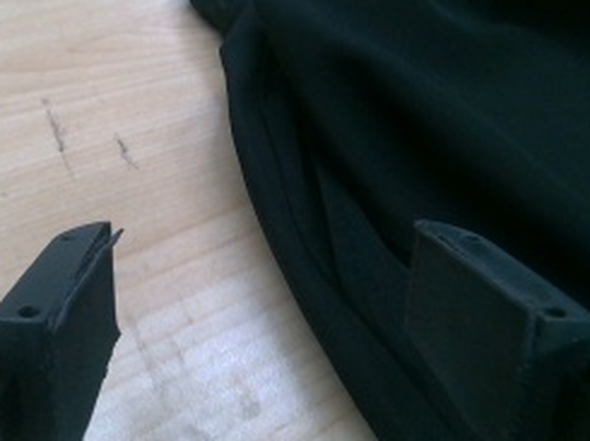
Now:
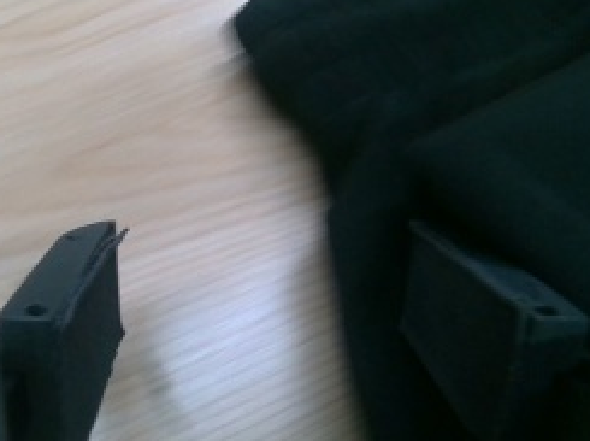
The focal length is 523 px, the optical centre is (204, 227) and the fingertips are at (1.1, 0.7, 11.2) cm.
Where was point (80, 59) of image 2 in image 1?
out of view
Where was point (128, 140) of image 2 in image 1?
[112, 36]
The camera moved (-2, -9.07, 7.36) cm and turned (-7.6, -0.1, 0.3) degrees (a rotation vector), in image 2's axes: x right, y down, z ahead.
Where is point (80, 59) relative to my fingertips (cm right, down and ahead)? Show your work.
In image 1: out of view, so can't triangulate
Depth ≈ 15.7 cm
Right of the camera = (x − centre x) × depth ÷ focal length = (80 − 204) × 15.7 ÷ 523 = -3.7 cm
Down from the camera = (y − centre y) × depth ÷ focal length = (59 − 227) × 15.7 ÷ 523 = -5.0 cm
Offset = (right, down, depth) − fingertips = (-3.7, -5.0, 15.7) − (1.1, 0.7, 11.2) = (-4.8, -5.7, 4.5) cm
Would closing now pinch that exact spot? no
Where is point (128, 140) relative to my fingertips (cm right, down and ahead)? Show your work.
In image 1: (112, 36)
Lens distortion: small
Corrected for the turn = (112, 36) rotated by (7.6, 0.1, -0.3) degrees = (106, -47)
Parallax in y = -47 − 140 = -187 px
Pixels from centre = -47 − 227 = -274 px
Depth = (focal length × move down − pixels from centre × move ahead) ÷ parallax = (523 × (-9.07) − (-274) × 7.36) ÷ (-187) = (-4743.61 − (-2016.64)) ÷ (-187) = -2726.97 ÷ (-187) = 14.6 cm
Right of the camera = (x − centre x) × depth ÷ focal length = (128 − 204) × 14.6 ÷ 523 = -2.1 cm
Down from the camera = (y − centre y) × depth ÷ focal length = (140 − 227) × 14.6 ÷ 523 = -2.4 cm
Offset = (right, down, depth) − fingertips = (-2.1, -2.4, 14.6) − (1.1, 0.7, 11.2) = (-3.2, -3.1, 3.4) cm
Would closing now pinch that exact spot? no
